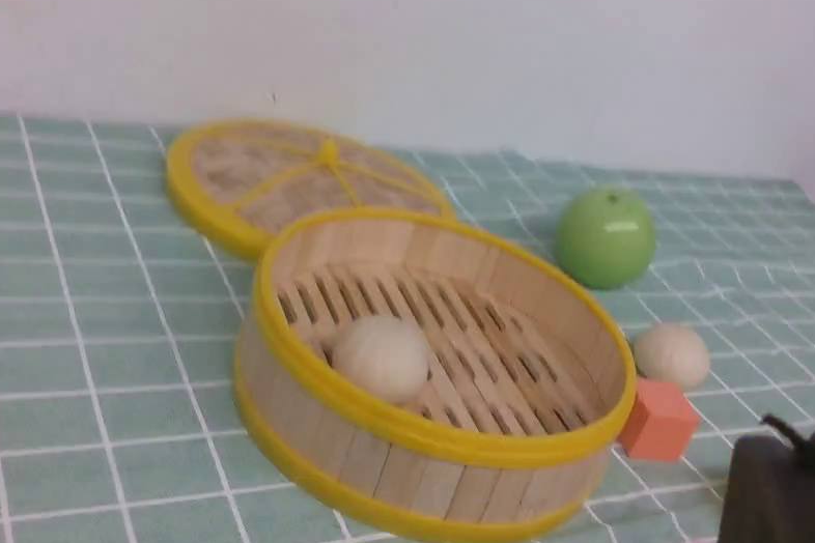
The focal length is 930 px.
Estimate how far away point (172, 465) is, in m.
0.444
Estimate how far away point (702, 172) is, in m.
1.086
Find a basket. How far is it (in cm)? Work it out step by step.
Location: (467, 468)
Endpoints: (251, 310), (609, 449)
Apparent size = sqrt((609 - 251)^2 + (449 - 310)^2) = 384 px
Real size: about 19.3 cm
Depth = focal length * real size / apparent size = 930 * 19.3 / 384 = 46.7 cm
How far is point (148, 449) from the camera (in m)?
0.448
